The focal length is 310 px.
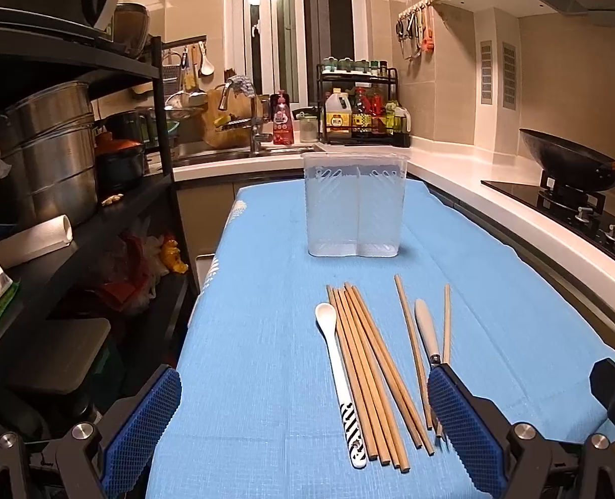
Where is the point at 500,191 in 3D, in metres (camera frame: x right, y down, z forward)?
(0.483, -0.156, 0.664)

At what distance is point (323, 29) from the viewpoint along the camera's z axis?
139.8cm

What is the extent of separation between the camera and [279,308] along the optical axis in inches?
14.10

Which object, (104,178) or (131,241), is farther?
(131,241)

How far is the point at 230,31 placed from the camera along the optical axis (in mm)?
1320

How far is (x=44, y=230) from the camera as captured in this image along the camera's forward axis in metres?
0.406

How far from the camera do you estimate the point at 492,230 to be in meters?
0.587

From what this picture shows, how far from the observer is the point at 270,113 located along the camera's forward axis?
1458 millimetres

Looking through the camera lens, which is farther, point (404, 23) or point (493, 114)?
point (404, 23)

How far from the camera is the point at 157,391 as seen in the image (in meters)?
0.087

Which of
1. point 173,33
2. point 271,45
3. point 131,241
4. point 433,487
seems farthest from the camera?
point 271,45

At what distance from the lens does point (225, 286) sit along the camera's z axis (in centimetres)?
40.5

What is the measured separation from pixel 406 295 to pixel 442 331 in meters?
0.078

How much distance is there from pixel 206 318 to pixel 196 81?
4.740 ft

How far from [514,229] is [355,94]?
3.781 ft

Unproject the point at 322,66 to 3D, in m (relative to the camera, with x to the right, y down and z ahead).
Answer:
(0.070, -0.884, 1.305)

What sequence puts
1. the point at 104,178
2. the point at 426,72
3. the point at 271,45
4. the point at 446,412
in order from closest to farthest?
the point at 446,412 < the point at 104,178 < the point at 426,72 < the point at 271,45

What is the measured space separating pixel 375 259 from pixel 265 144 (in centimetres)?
119.2

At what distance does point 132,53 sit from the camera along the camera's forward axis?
2.140ft

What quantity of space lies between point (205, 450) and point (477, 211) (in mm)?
700

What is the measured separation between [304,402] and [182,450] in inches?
4.31

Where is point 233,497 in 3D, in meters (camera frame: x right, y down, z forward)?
(-0.050, 0.165, 0.154)

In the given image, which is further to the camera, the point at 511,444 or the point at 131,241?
the point at 131,241
